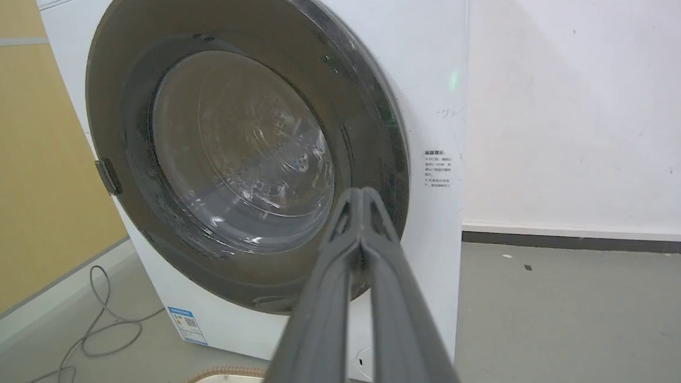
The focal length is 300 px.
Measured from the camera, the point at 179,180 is 50.3 cm away.
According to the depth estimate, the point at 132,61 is 37.3 cm from the camera.
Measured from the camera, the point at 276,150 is 44.4 cm away.
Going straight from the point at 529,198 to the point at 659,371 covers 45.2 cm.
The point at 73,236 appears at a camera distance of 95.8 cm.
